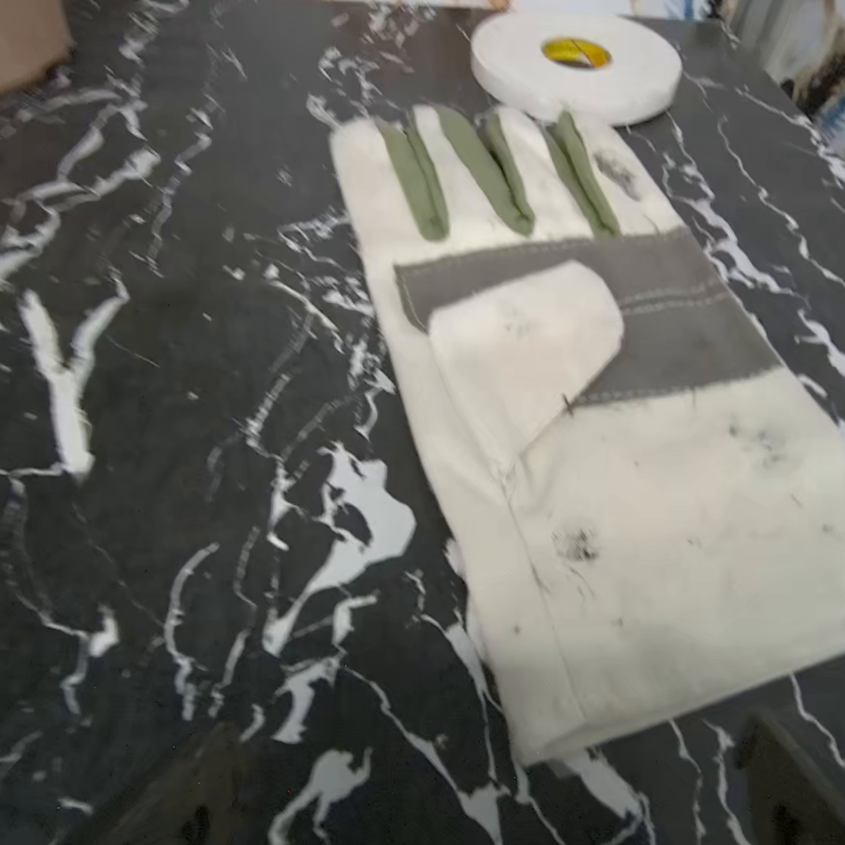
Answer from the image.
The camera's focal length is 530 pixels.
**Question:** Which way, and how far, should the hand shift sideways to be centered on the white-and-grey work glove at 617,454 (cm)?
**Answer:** Estimate: 3.8 centimeters to the right.

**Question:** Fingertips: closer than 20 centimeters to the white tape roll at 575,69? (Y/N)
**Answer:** N

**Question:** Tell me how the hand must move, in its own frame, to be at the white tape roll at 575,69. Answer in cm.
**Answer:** Move the gripper 4.6 centimeters to the right, 13.1 centimeters up and 30.3 centimeters forward.

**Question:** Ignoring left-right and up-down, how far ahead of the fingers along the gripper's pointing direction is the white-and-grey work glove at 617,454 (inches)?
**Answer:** About 3.4 inches.

